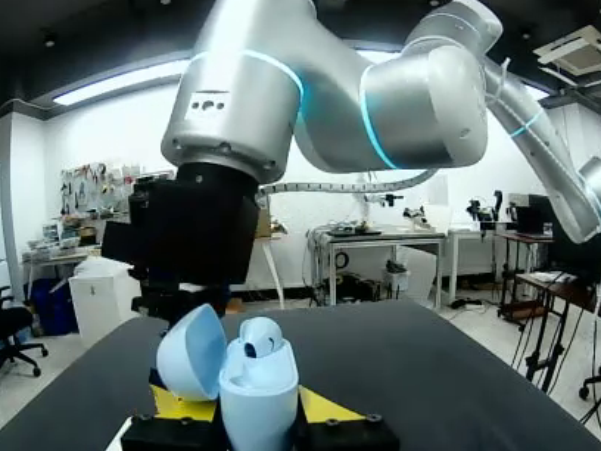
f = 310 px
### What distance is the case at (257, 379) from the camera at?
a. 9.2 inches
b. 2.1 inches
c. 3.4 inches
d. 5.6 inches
c.

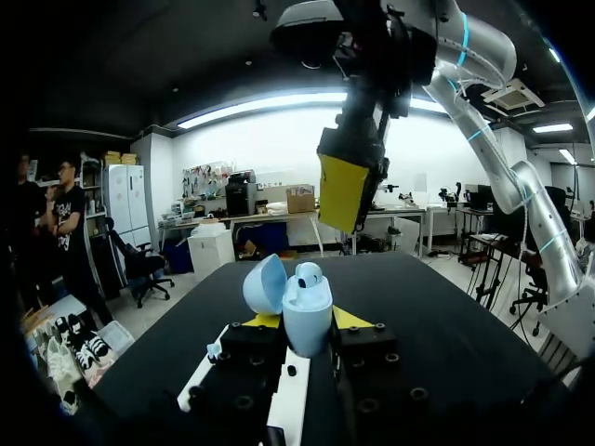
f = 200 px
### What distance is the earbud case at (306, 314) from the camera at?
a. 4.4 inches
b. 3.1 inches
b.

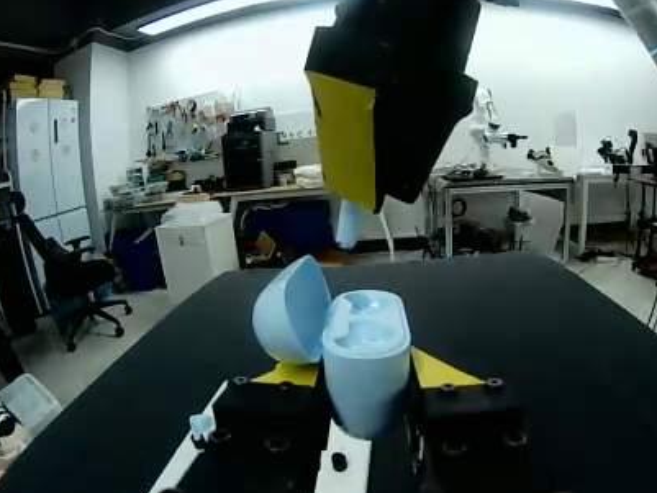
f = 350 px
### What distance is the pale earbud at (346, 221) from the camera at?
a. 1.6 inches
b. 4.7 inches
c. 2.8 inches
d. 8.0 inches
b.

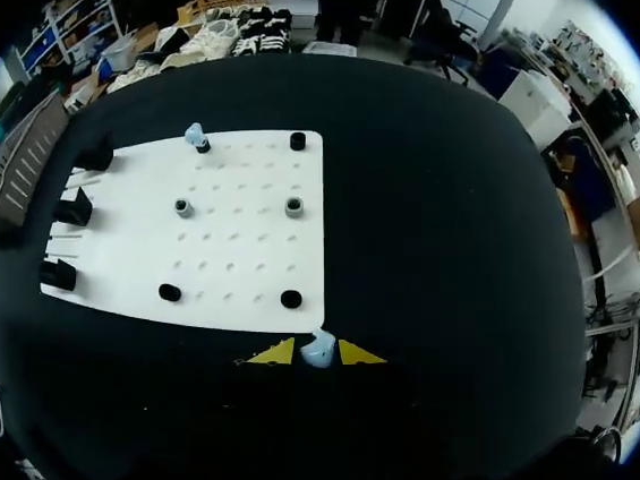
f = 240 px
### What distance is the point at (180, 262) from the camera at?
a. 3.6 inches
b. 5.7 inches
b.

